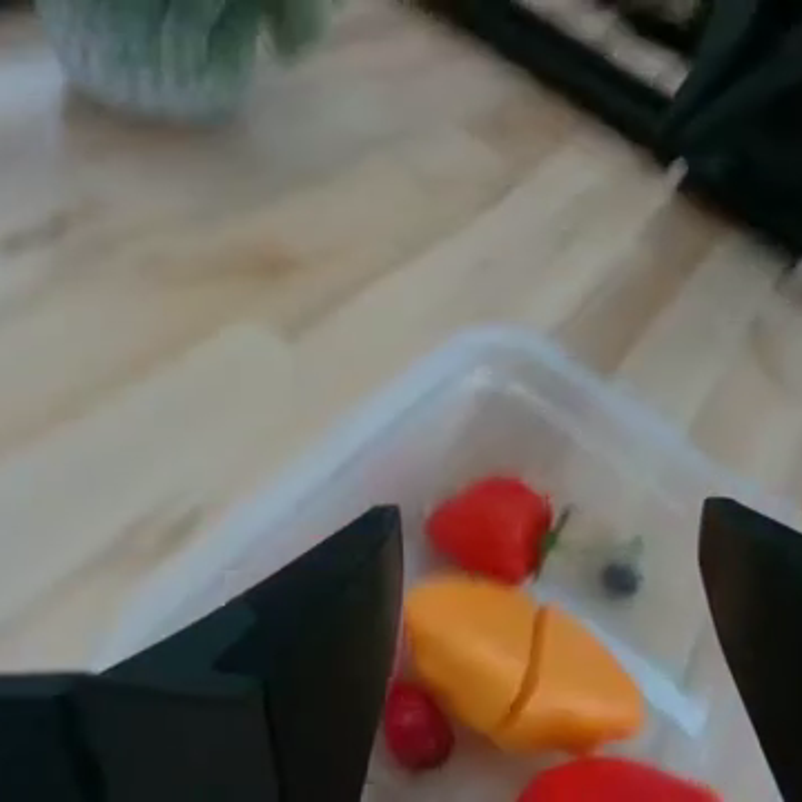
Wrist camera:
<question>What about the red cherry seen at (417, 727), within 6 centimetres of the jaw tips? Yes or no?</question>
<answer>No</answer>
